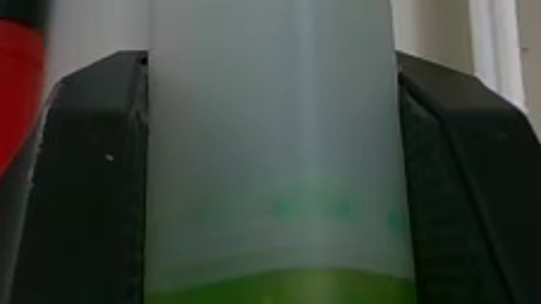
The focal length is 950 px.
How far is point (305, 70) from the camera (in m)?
0.084
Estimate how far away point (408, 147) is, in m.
0.079
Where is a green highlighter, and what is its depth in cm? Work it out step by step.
Location: (269, 156)
Endpoints: (149, 77), (396, 77)
Size in pixels = 396 - 149 = 247 px
True size ~ 2.3 cm
Depth = focal length * true size / size in pixels = 950 * 2.3 / 247 = 8.8 cm
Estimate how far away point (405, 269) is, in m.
0.074
